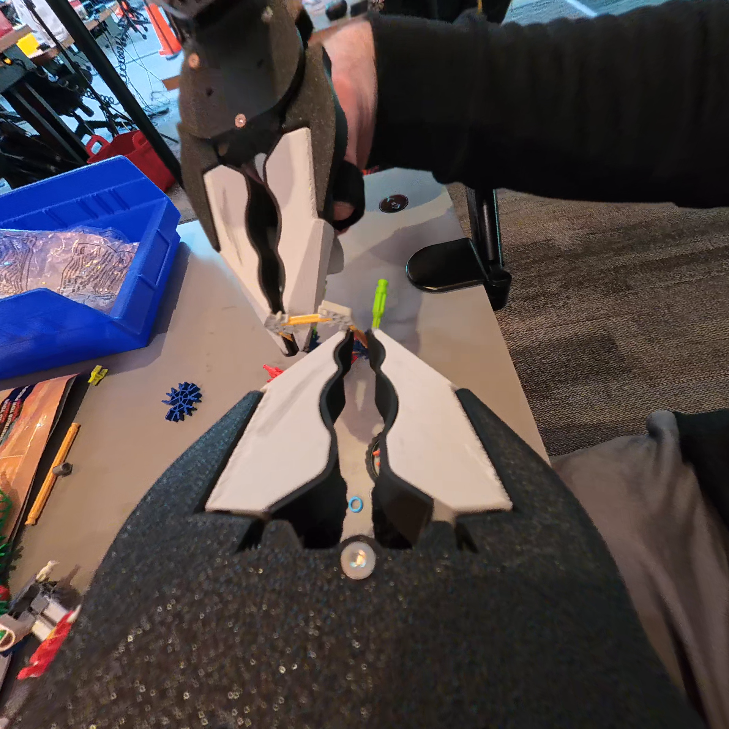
the small rod-and-connector assembly located at (x=302, y=319) observed depth (cm) = 14.3
the black clamp located at (x=453, y=268) depth value (cm) = 28.9
the grey table located at (x=453, y=355) camera range (cm) = 25.1
depth of the blue bin located at (x=79, y=276) (cm) = 32.9
dist the blue bin located at (x=79, y=276) to the small rod-and-connector assembly located at (x=302, y=319) (cm) = 34.2
range the black clamp located at (x=453, y=268) to the grey table located at (x=453, y=355) (cm) = 9.2
closer: pixel (x=508, y=74) or pixel (x=292, y=292) = pixel (x=292, y=292)
